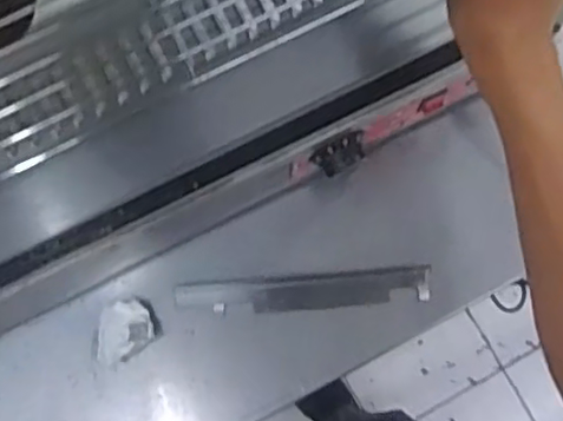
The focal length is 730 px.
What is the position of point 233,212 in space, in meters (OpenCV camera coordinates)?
(-0.047, 0.004, 0.724)

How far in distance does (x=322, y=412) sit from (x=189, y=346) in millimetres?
837

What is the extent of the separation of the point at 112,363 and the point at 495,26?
0.442 m

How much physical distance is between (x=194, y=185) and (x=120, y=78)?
107 mm

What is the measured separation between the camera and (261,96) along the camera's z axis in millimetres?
624

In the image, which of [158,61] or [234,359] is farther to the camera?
[234,359]

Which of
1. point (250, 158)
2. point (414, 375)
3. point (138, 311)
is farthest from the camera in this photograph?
point (414, 375)

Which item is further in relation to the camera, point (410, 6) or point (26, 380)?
point (26, 380)

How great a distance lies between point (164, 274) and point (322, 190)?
194mm

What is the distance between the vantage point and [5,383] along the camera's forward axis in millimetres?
688

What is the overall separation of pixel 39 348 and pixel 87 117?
0.229m

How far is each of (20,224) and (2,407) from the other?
193 mm

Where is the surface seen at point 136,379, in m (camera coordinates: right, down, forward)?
(-0.139, 0.162, 0.690)

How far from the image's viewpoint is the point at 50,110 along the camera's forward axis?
60.4cm

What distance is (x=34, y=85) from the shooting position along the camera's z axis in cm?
60.4

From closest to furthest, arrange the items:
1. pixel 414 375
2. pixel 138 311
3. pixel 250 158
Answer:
pixel 250 158, pixel 138 311, pixel 414 375

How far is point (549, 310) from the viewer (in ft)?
1.442

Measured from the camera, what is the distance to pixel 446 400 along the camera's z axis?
1480 mm

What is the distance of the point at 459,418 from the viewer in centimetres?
147.1

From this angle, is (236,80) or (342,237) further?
(342,237)

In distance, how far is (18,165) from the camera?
0.599 m

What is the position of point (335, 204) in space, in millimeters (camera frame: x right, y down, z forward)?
(57, -5, 767)

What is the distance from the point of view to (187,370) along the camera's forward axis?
27.51 inches
